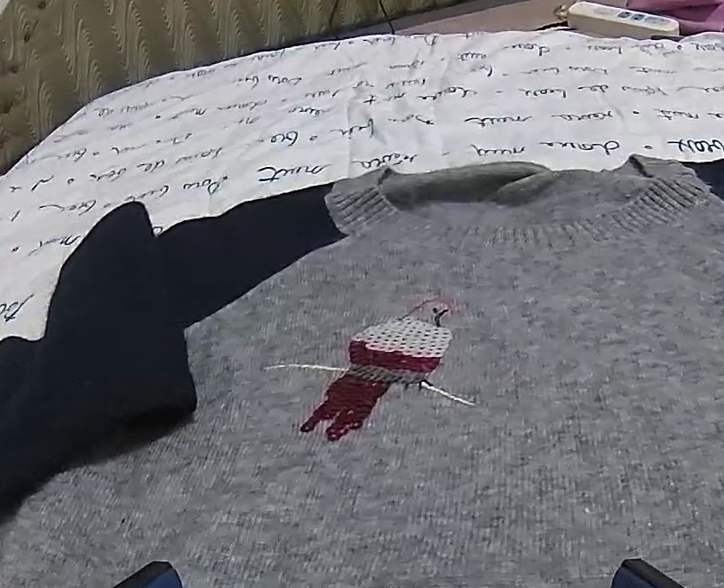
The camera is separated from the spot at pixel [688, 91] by 48.3 cm.
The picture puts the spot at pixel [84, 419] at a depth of 21.1 cm.
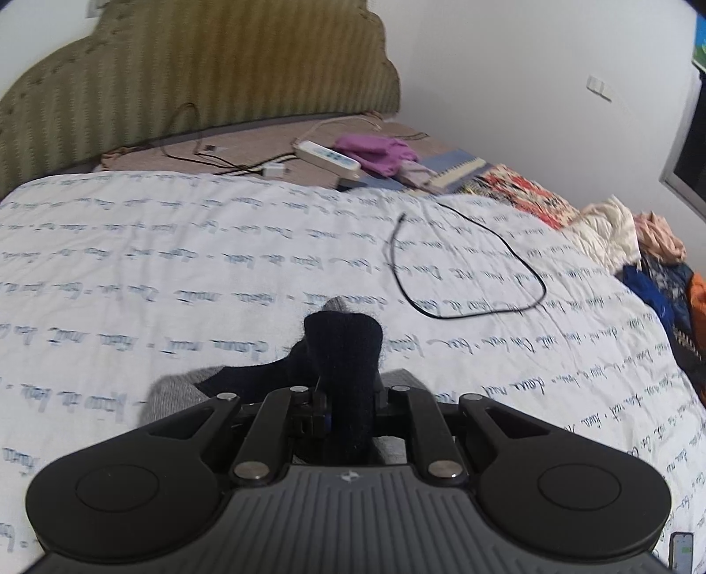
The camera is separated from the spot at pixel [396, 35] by 143.9 cm.
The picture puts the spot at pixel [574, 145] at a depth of 141.8 cm.
